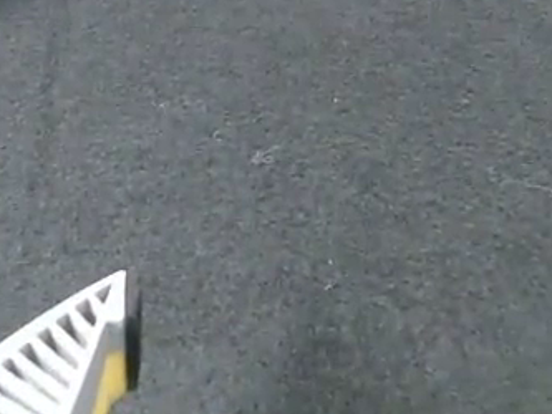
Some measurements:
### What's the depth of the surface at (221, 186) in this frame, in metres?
That's 0.199 metres.

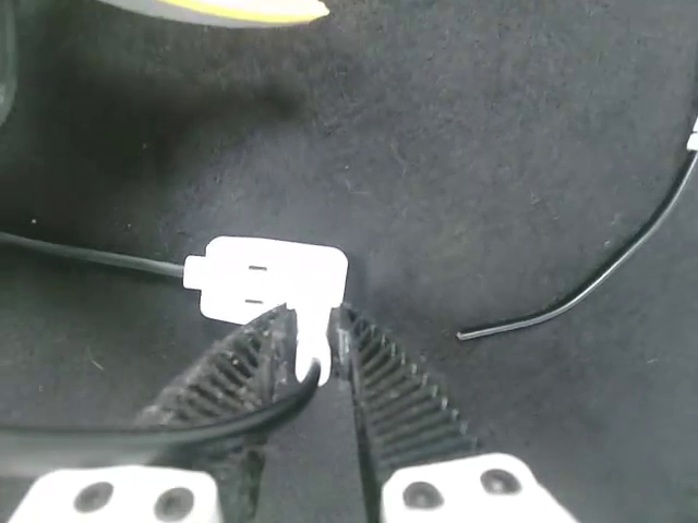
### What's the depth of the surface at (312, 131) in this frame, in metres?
That's 0.186 metres.

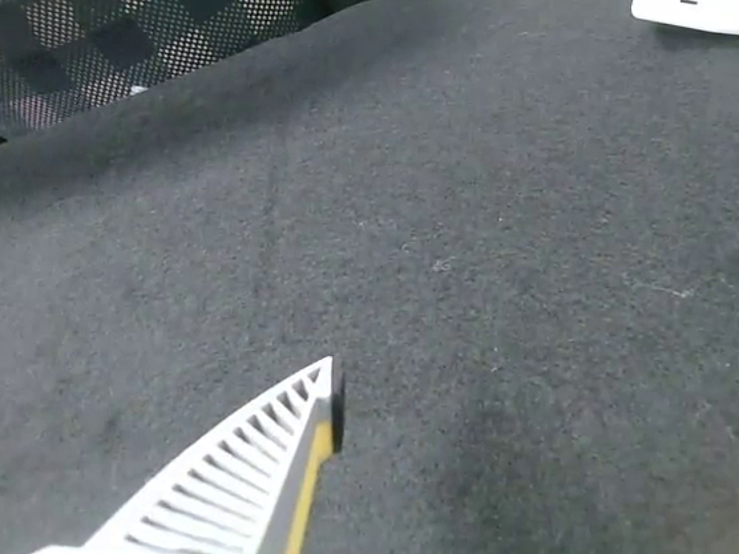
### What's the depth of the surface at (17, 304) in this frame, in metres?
That's 0.273 metres.

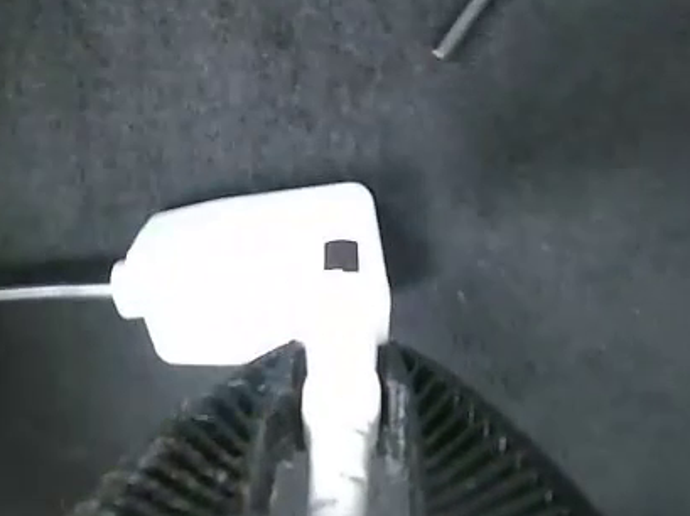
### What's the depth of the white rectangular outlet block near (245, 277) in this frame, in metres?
That's 0.145 metres.

